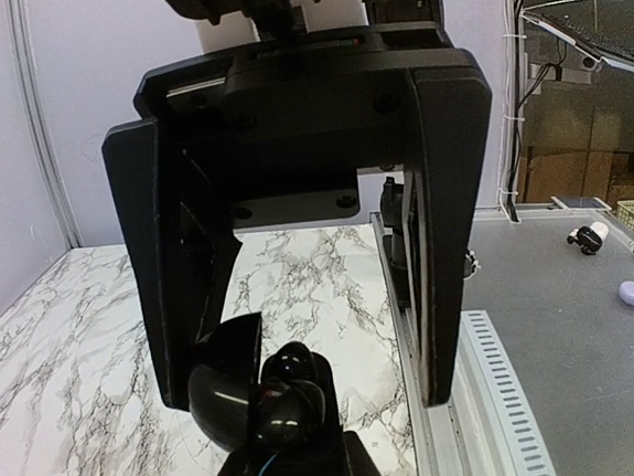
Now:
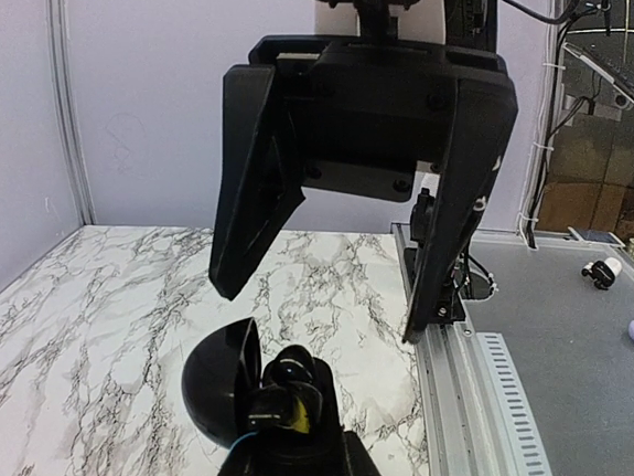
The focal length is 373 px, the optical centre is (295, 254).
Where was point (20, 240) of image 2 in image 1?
[9, 269]
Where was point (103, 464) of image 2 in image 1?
[96, 474]
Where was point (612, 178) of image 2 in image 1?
[598, 145]
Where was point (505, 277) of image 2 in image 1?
[487, 254]
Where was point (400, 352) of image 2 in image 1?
[381, 339]
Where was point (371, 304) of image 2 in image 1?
[350, 294]
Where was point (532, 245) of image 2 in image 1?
[514, 219]
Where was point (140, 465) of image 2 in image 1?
[131, 472]
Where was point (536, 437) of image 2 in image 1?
[527, 412]
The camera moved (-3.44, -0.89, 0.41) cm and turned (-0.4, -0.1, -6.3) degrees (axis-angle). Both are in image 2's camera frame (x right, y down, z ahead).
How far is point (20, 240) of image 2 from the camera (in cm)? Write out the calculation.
Match in image 1: (9, 269)
Lens distortion: too large to triangulate
Depth ≈ 62.5 cm
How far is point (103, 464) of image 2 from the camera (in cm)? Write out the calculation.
Match in image 1: (96, 474)
Lens distortion: too large to triangulate
Depth ≈ 28.8 cm
